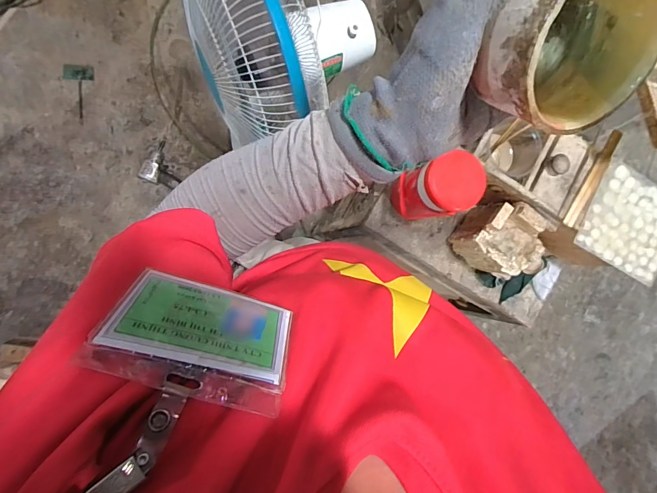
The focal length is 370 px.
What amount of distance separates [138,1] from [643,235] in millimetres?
1581

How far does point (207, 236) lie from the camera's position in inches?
10.93

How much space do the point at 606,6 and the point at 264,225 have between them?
0.801 ft

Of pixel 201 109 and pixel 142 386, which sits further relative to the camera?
pixel 201 109

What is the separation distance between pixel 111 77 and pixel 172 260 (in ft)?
4.305

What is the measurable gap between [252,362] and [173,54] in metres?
1.370

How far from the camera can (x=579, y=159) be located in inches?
28.47

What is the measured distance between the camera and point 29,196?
1.248 meters

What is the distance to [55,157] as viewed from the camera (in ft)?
4.068

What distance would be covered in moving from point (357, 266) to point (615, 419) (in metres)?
1.934

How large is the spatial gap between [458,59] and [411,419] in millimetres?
192

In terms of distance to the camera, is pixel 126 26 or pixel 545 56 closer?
pixel 545 56

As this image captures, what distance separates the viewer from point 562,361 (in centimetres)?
159.1

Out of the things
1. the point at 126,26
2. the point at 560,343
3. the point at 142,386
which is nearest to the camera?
the point at 142,386

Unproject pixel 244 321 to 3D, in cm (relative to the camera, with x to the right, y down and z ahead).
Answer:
(-5.2, 4.6, 22.8)

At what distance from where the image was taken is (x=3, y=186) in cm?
120.2

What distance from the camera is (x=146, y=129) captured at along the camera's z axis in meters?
1.294

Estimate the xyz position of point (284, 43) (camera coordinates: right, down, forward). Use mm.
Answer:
(-50, -233, 428)

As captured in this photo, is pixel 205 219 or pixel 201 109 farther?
pixel 201 109

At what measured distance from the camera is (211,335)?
8.21 inches

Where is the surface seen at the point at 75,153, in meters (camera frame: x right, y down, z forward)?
(-0.839, -0.308, 1.239)

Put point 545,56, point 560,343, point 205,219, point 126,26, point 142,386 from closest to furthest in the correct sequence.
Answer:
point 142,386 < point 545,56 < point 205,219 < point 126,26 < point 560,343

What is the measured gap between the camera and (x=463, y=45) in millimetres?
179
